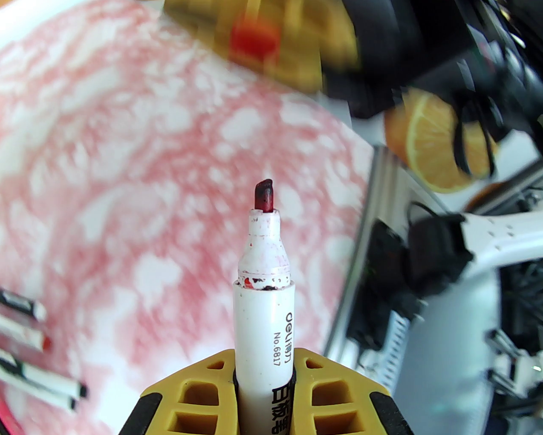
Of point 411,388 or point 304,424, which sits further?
point 411,388

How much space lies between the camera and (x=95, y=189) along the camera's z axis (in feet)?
0.843

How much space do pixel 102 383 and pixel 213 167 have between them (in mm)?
269

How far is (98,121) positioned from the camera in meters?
0.287

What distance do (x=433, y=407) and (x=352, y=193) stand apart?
0.402 meters

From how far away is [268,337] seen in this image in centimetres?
6.2

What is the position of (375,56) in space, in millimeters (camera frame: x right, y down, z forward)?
(31, -47, 71)

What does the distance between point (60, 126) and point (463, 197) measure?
0.785 metres

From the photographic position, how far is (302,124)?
0.457 metres

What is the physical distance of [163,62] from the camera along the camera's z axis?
0.376 m

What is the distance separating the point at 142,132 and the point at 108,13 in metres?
0.348

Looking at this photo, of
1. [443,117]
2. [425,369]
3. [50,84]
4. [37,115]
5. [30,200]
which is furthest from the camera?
[443,117]

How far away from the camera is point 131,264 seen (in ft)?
0.813

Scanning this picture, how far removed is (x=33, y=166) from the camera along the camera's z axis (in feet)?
0.739

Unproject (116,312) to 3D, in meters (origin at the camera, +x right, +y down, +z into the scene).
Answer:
(-0.140, 0.086, 0.221)

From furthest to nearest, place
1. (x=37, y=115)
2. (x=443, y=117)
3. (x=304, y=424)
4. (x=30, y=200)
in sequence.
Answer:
1. (x=443, y=117)
2. (x=37, y=115)
3. (x=30, y=200)
4. (x=304, y=424)

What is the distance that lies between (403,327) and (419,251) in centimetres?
15.8

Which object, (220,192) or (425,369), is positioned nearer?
(220,192)

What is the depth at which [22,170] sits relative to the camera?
21.7cm

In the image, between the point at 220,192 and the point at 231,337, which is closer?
the point at 231,337

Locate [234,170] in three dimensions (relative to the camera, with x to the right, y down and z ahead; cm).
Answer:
(-4.5, -5.8, 35.1)

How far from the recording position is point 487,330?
51.3 cm

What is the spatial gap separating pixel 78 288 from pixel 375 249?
1.243ft
